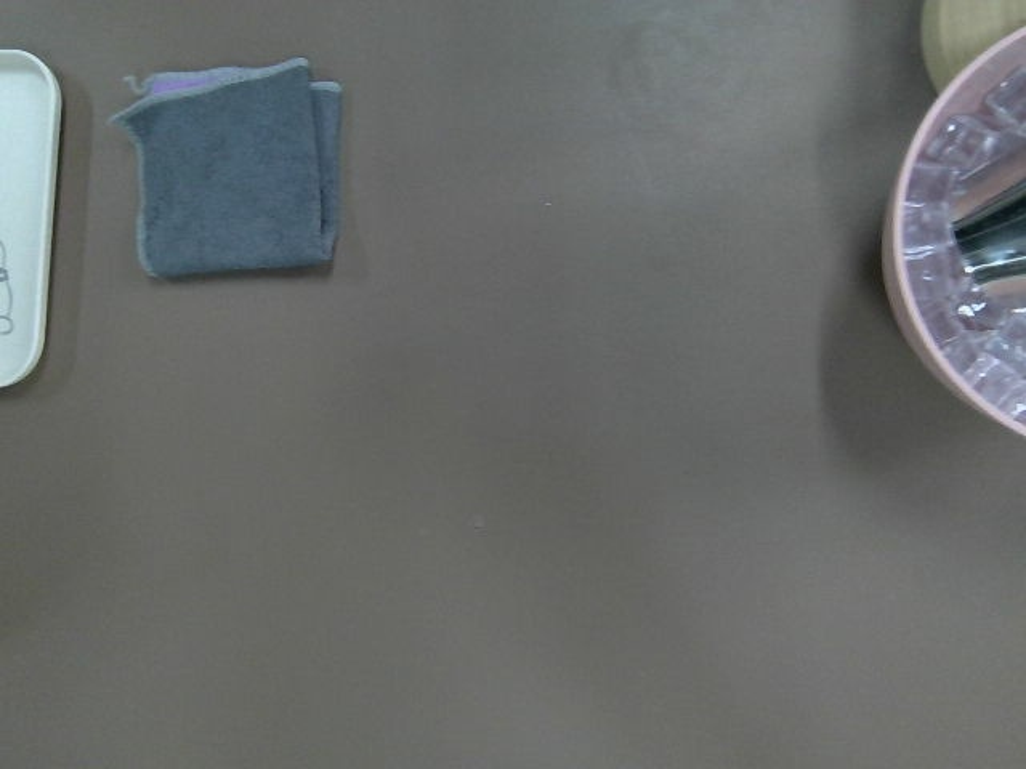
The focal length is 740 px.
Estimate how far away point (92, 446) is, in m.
0.478
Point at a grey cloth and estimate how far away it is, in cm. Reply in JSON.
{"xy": [236, 144], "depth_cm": 45.9}
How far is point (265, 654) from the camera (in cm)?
45.7
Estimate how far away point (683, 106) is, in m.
0.429
